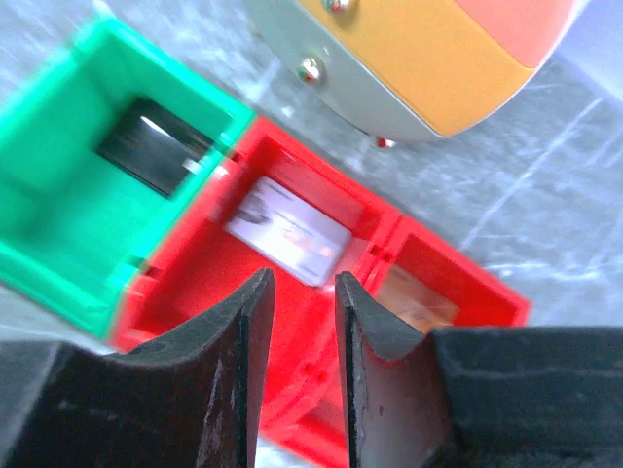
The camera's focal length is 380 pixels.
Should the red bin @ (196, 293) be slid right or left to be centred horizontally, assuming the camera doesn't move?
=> Right
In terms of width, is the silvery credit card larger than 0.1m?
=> No
